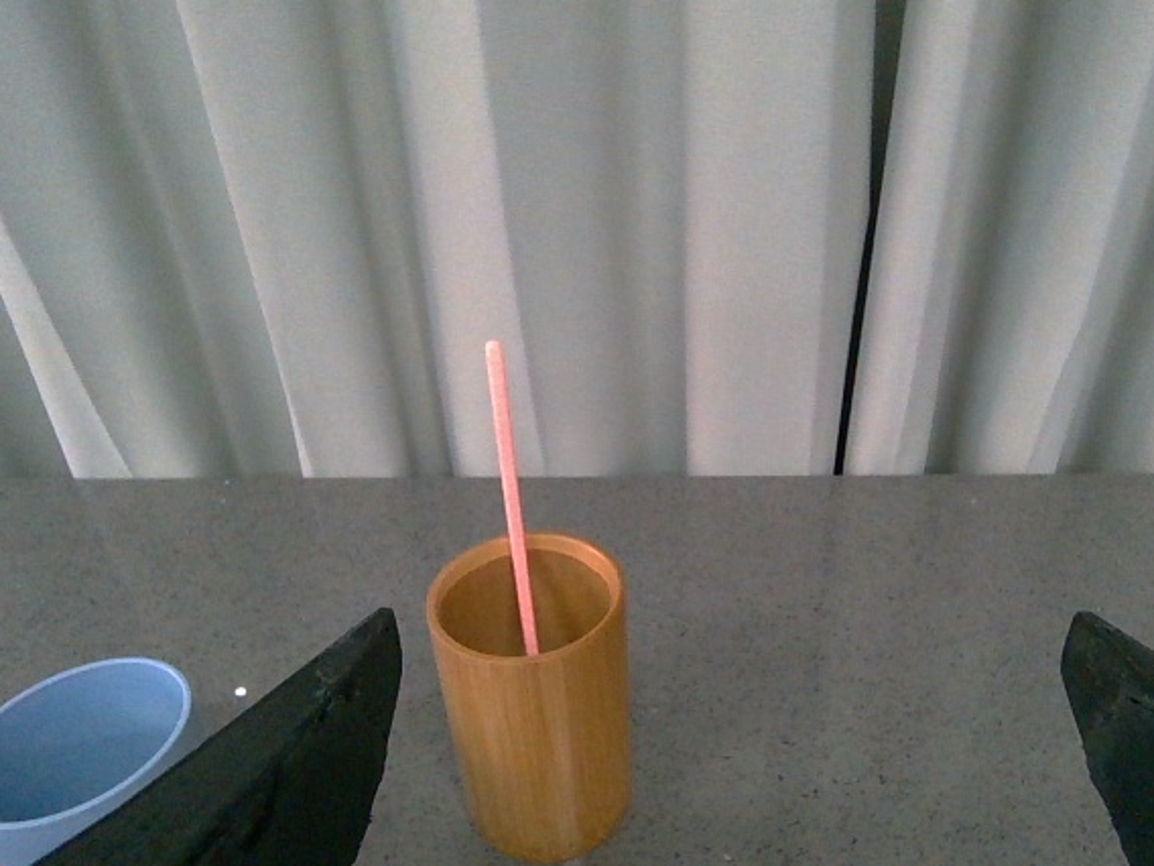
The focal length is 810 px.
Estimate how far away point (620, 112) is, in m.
0.54
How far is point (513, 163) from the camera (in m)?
0.52
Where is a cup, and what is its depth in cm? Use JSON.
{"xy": [541, 720], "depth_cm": 31.5}
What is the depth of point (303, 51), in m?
0.50
